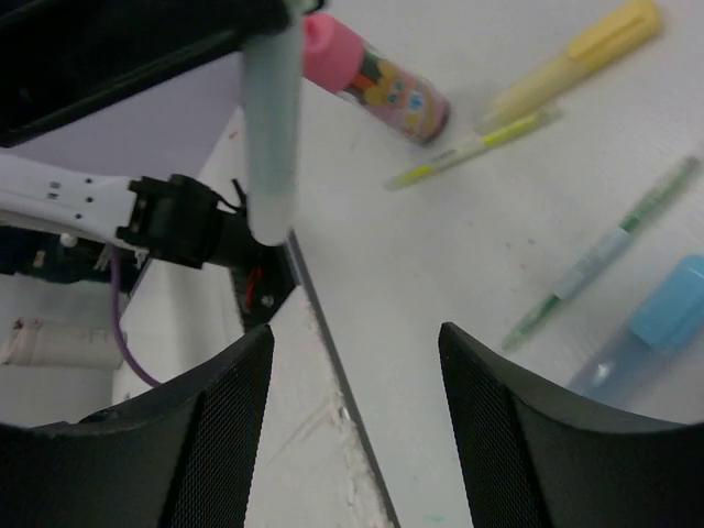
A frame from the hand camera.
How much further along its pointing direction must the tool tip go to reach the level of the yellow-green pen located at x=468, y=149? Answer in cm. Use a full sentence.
Depth-wise, along the approach, the yellow-green pen located at x=468, y=149 lies in front of the fingers by 18.7 cm.

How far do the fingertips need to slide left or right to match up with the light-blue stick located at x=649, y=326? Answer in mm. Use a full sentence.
With respect to the gripper tips, the lateral displacement of the light-blue stick located at x=649, y=326 is 133 mm right.

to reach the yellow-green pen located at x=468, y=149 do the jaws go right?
Yes

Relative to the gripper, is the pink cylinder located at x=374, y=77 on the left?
No

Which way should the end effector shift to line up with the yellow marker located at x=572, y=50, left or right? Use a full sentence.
The lateral correction needed for the yellow marker located at x=572, y=50 is to the right.

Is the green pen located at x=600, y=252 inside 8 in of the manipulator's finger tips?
Yes

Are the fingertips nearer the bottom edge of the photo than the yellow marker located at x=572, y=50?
Yes.

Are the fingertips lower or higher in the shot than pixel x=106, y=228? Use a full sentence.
In the shot, the fingertips appear lower than pixel x=106, y=228.

